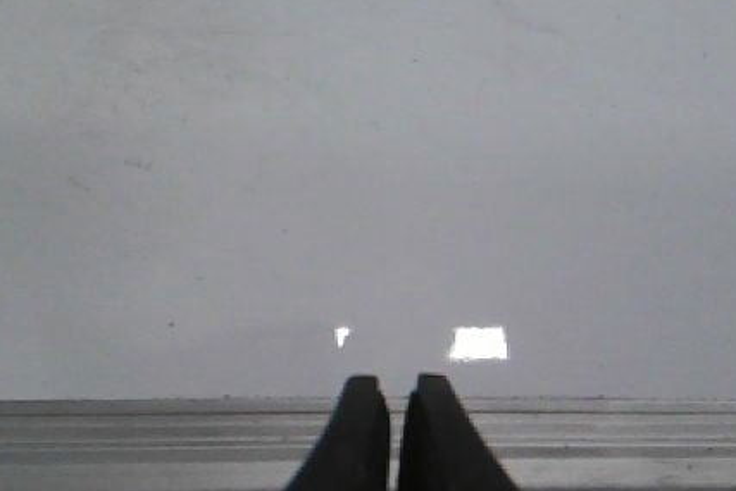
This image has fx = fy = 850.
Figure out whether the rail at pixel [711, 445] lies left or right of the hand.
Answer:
right
